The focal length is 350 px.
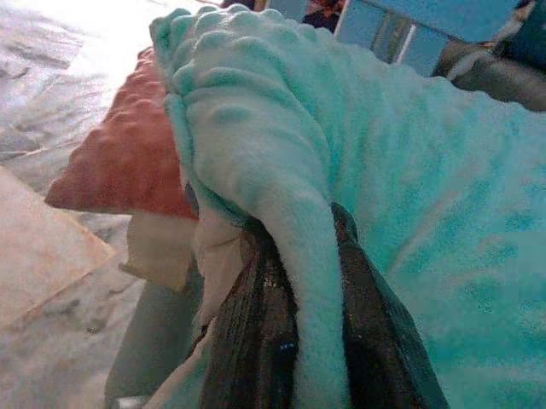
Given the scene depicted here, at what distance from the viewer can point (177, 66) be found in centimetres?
13.8

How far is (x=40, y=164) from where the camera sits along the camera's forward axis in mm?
720

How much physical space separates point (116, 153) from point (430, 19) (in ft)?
1.359

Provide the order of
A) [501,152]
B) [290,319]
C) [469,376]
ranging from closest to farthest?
[290,319]
[469,376]
[501,152]

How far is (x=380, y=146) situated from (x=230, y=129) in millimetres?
58

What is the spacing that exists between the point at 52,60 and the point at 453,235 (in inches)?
52.90

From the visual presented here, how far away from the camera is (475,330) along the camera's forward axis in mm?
89

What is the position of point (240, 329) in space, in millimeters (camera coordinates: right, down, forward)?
(-6, 22, 59)

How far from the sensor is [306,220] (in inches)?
2.53

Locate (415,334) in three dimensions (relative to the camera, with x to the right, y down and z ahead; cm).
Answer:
(2.6, 2.4, 6.5)

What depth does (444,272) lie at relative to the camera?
0.099 metres

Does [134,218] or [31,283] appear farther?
[31,283]

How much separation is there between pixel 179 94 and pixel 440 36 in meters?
0.448

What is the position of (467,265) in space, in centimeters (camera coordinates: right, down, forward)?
(5.5, 1.8, 10.1)

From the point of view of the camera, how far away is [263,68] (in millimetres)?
115

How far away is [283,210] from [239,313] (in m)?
0.020

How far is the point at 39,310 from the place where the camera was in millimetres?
493

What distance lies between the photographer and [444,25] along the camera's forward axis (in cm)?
43.4

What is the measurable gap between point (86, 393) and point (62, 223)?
31.3 centimetres

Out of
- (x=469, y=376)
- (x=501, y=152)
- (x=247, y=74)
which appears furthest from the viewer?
(x=501, y=152)

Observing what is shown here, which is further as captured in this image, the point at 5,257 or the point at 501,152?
the point at 5,257

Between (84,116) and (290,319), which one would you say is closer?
(290,319)

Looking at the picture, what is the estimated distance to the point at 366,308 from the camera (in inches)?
2.36
